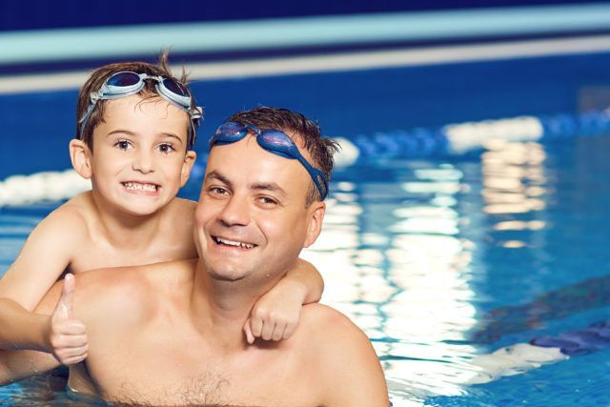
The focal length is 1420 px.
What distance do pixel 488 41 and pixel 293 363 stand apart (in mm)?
9932

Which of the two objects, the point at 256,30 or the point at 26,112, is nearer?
the point at 26,112

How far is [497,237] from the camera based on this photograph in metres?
5.28

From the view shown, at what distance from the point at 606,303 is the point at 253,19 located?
8.47 m

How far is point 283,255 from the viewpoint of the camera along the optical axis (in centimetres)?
270

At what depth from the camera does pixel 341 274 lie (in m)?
4.59

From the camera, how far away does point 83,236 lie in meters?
3.23

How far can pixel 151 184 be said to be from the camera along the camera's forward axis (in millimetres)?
3133

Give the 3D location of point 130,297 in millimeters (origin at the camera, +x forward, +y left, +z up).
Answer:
(2912, 359, -194)

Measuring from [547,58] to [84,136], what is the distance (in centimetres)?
868

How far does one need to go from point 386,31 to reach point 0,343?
10.5 m

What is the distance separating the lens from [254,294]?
280 cm

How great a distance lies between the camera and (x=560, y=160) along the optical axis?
7.27 meters

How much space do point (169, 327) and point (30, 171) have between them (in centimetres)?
376

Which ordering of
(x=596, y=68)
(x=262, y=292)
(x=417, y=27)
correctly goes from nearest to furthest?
(x=262, y=292) → (x=596, y=68) → (x=417, y=27)

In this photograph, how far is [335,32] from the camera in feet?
42.0

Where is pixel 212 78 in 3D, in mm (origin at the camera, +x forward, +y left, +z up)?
(9448, 616, 826)

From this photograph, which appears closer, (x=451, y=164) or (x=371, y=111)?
(x=451, y=164)

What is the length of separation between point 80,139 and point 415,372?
1.03m

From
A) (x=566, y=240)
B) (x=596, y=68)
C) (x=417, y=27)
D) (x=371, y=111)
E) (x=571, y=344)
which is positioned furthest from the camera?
(x=417, y=27)

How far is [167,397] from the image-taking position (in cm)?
294

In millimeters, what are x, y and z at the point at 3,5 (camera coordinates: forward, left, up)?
(10816, 2290, 1505)

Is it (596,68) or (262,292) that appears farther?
(596,68)
